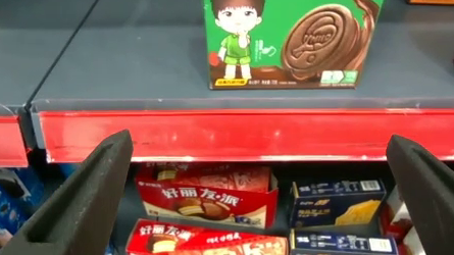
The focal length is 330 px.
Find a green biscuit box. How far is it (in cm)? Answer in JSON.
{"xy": [291, 16], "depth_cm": 21.1}
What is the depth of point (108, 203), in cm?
9.6
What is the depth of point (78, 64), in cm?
29.2
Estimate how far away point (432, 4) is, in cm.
33.8
